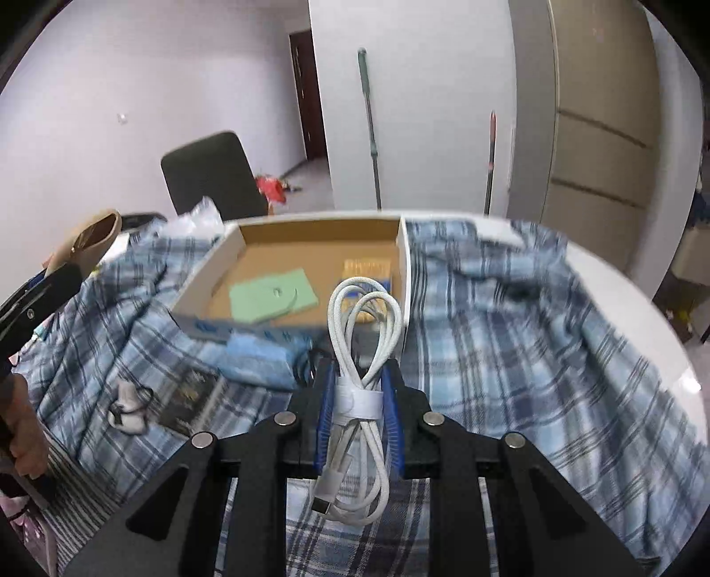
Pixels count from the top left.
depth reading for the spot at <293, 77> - 294.3 centimeters.
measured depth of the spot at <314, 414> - 8.3 centimeters.
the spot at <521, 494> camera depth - 4.3 centimeters.
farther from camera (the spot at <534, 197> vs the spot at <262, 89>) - The spot at <262, 89>.
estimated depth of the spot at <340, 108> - 110.3 centimeters.
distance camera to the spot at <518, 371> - 19.6 centimeters.
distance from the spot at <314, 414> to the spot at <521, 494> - 6.7 centimeters.
